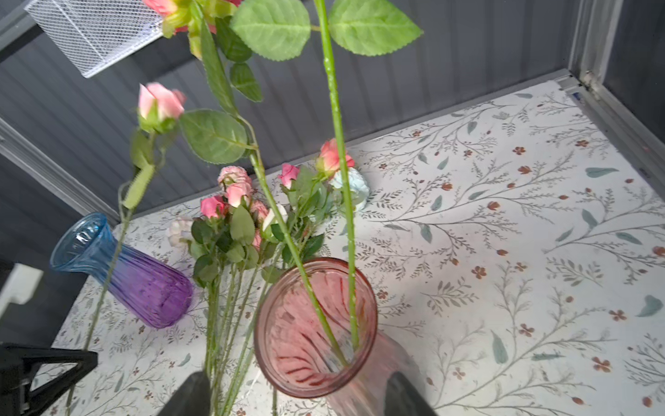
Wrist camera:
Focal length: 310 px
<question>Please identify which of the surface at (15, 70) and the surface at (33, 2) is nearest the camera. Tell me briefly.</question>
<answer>The nearer one is the surface at (33, 2).</answer>
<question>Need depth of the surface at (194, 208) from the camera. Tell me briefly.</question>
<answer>I'd estimate 765mm.</answer>
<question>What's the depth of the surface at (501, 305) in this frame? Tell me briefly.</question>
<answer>Estimated at 397mm.</answer>
